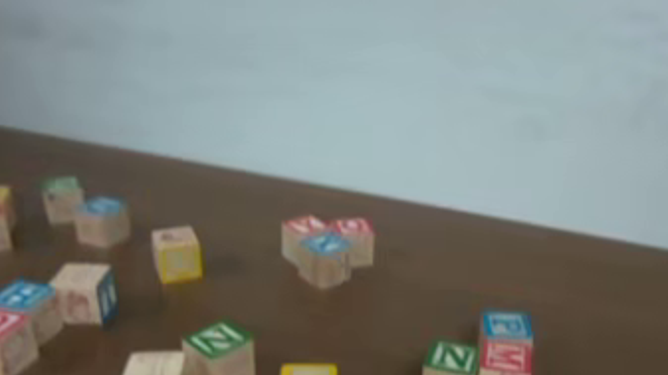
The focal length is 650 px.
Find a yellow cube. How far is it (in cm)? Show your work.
Position in the image: (179, 250)
Edge pixels: (173, 229), (182, 280)
Span in the image = √((182 - 173)² + (280 - 229)²) = 52 px
Actual span ≈ 4.0 cm
Distance from the camera = focal length · actual span / span in the image = 650 · 4.0 / 52 = 50.0 cm
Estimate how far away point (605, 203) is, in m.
0.611
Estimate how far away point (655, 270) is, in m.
0.568
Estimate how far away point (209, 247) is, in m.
0.544
